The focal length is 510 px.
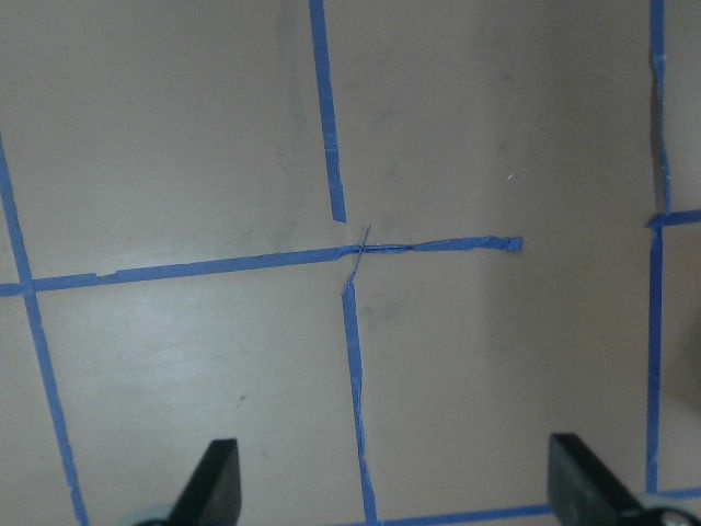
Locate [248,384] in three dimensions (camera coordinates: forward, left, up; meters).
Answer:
(0.404, 0.082, -0.095)

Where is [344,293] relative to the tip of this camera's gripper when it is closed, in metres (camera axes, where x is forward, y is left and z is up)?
(0.230, 0.018, 0.036)

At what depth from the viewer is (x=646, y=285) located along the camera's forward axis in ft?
1.282

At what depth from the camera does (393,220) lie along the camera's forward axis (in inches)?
14.98

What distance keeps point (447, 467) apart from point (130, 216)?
319mm

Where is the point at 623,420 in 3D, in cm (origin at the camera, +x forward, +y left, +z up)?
(41.2, -22.1, -12.6)

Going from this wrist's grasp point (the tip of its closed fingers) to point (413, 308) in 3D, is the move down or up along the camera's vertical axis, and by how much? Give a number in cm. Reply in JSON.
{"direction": "up", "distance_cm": 2.4}

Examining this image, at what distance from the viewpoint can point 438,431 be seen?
412 mm

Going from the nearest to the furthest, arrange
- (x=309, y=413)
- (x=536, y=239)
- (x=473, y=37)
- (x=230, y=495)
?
(x=230, y=495) < (x=473, y=37) < (x=536, y=239) < (x=309, y=413)

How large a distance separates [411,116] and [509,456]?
283mm

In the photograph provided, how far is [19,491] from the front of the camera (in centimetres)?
42.1

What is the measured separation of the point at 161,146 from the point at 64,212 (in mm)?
90

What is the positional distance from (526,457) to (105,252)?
1.217 feet

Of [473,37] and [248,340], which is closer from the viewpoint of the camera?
[473,37]

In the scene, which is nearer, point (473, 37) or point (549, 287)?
point (473, 37)

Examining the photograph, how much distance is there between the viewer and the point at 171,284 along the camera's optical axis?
388mm

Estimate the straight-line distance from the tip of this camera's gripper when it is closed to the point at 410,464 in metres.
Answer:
0.281

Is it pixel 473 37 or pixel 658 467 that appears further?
pixel 658 467

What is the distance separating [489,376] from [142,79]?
341 millimetres

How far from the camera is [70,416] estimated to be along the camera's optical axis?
0.408m

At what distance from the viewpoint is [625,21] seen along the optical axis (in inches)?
13.98

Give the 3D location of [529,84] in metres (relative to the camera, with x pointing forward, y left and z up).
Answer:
(0.363, -0.127, 0.129)

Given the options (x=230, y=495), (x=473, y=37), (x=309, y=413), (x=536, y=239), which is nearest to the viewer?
(x=230, y=495)

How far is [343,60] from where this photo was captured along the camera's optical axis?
0.359 metres

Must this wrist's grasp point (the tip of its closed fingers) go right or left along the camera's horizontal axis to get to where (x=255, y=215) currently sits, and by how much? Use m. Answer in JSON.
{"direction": "left", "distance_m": 0.084}

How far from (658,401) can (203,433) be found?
369 millimetres

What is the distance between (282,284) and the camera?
0.389 m
